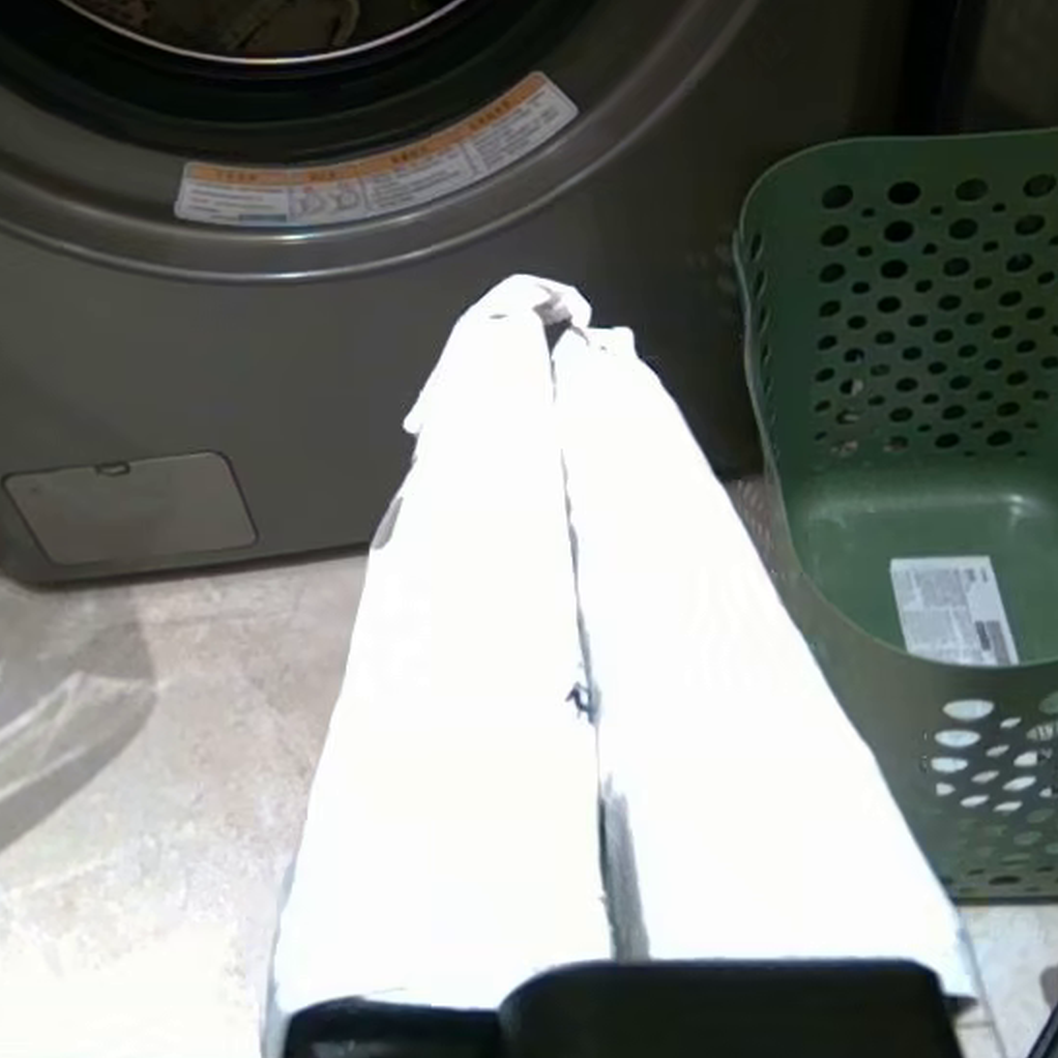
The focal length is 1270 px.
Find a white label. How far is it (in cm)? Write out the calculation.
Pixel: (254, 196)
Endpoints: (180, 216), (577, 113)
Apparent size = √((577 − 180)² + (216 − 113)²) = 410 px
Real size ≈ 23.9 cm
Depth = focal length × real size ÷ apparent size = 1270 × 23.9 ÷ 410 = 74.0 cm
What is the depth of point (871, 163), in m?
0.74
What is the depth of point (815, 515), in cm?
91.9
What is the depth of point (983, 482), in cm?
91.0
